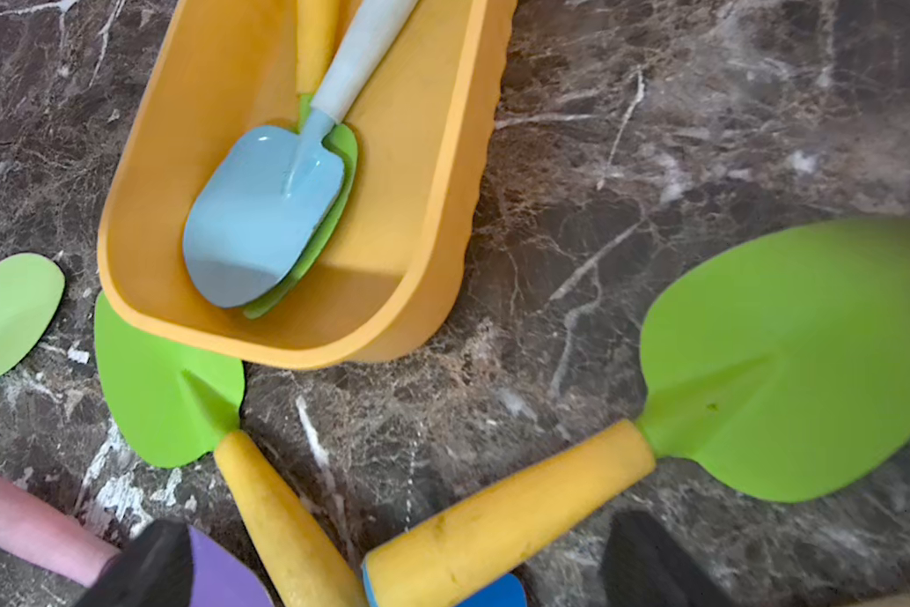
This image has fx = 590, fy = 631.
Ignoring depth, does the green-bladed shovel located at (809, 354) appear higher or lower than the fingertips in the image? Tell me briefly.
In the image, the green-bladed shovel located at (809, 354) appears higher than the fingertips.
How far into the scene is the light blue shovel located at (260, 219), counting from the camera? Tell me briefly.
Depth: 28.2 centimetres.
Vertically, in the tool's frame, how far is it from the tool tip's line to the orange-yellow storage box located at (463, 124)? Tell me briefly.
2.2 centimetres up relative to the gripper axis.
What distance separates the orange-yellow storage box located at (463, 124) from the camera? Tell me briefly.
That's 20.6 centimetres.
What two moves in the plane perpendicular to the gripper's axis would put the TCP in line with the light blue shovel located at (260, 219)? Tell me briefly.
You'd move 6.2 centimetres left and 3.9 centimetres down.
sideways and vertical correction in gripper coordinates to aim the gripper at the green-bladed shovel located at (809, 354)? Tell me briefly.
Shift 13.5 centimetres right and 3.4 centimetres down.
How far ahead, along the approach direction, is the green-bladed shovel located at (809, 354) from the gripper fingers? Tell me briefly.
9.0 centimetres in the pointing direction.
